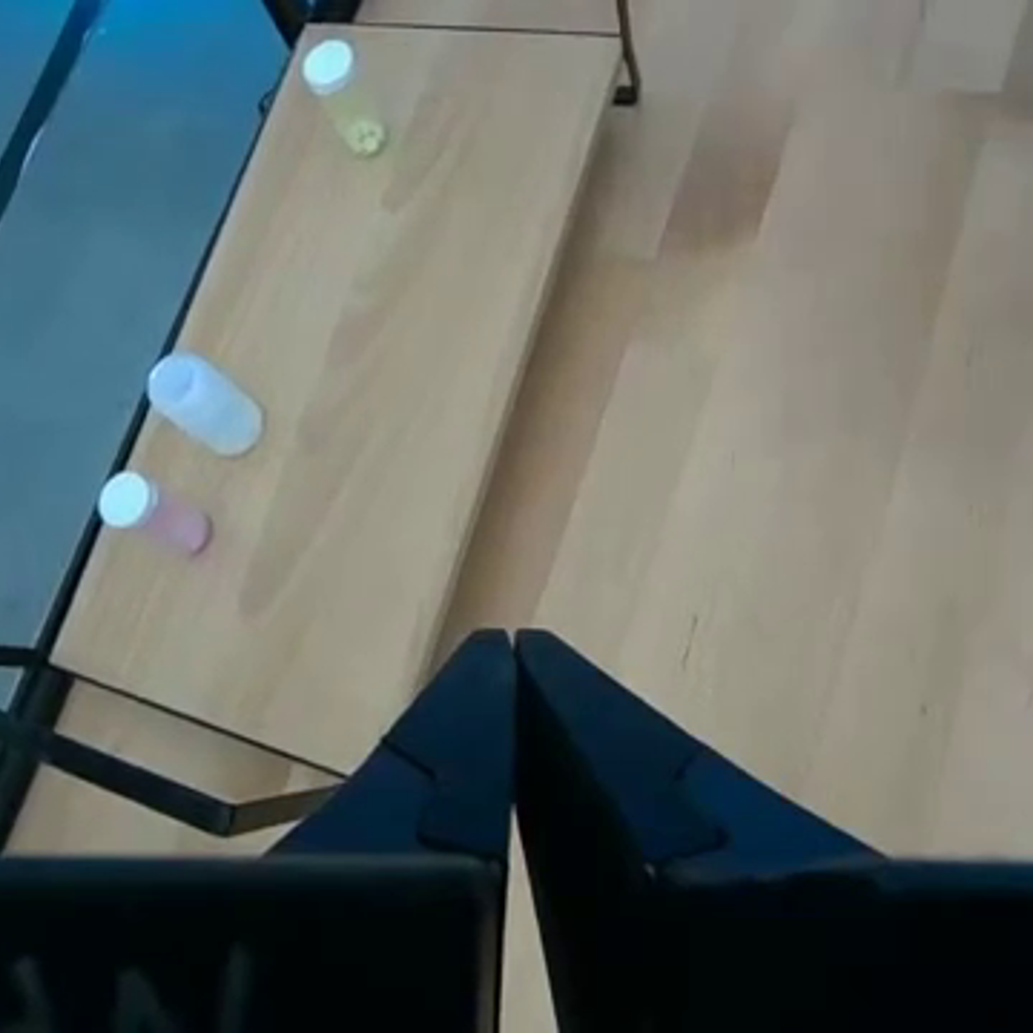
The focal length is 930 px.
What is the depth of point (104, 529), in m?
0.504
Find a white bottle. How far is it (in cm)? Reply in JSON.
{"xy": [193, 391], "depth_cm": 43.9}
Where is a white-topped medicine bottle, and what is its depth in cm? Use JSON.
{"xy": [328, 70], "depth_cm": 46.4}
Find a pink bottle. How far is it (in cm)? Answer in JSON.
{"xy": [136, 506], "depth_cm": 42.8}
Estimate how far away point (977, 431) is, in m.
0.430
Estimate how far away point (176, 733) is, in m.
0.506
